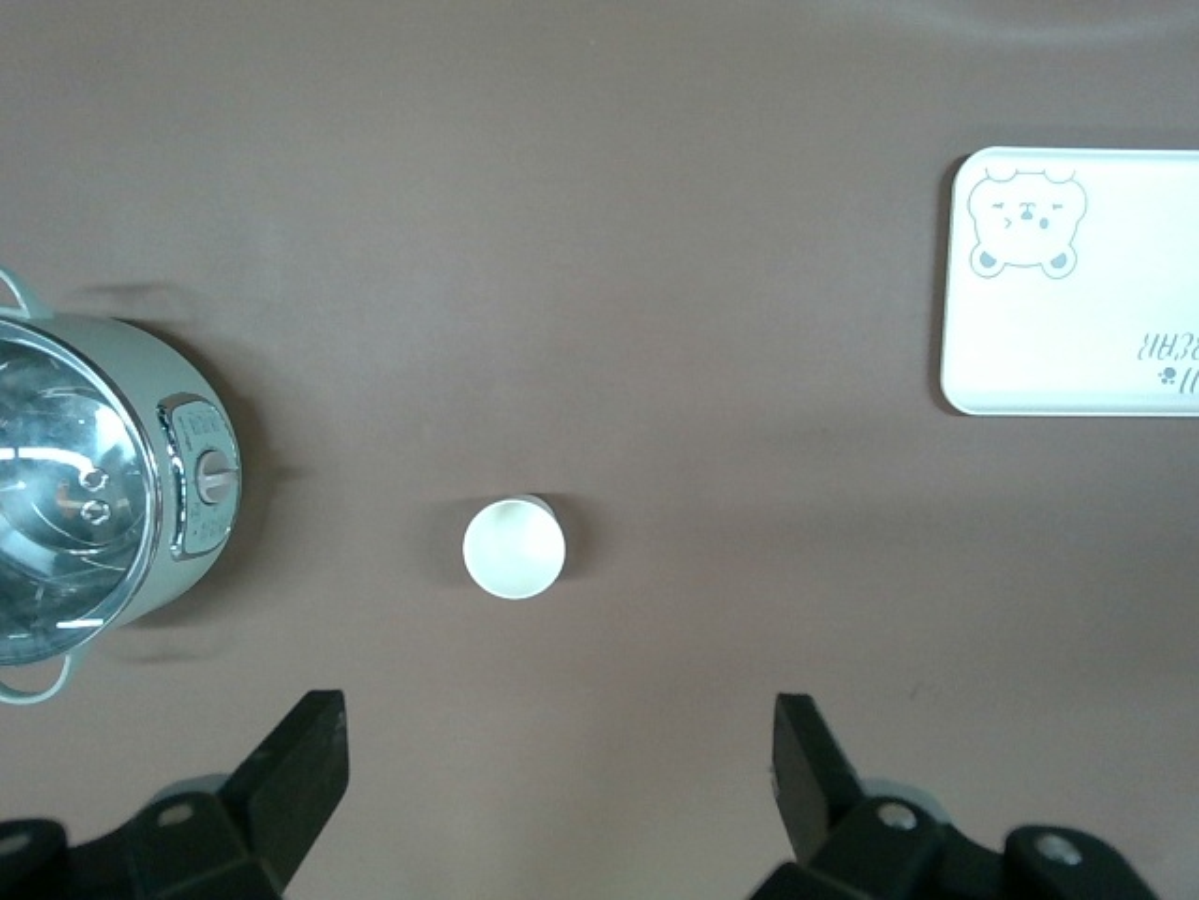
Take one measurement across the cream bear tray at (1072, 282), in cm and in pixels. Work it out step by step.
Physical size: about 22.1 cm
Edge pixels: (1070, 150), (1070, 413)
Size in pixels = 413 - 150 = 263 px
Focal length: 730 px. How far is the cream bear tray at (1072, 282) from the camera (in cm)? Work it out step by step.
Distance = focal length * physical size / size in pixels = 730 * 22.1 / 263 = 61.3 cm
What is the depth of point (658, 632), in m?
0.65
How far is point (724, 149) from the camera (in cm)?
59.8
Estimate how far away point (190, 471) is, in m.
0.51
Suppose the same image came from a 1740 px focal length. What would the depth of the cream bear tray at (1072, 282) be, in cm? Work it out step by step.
Distance = focal length * physical size / size in pixels = 1740 * 22.1 / 263 = 146.2 cm
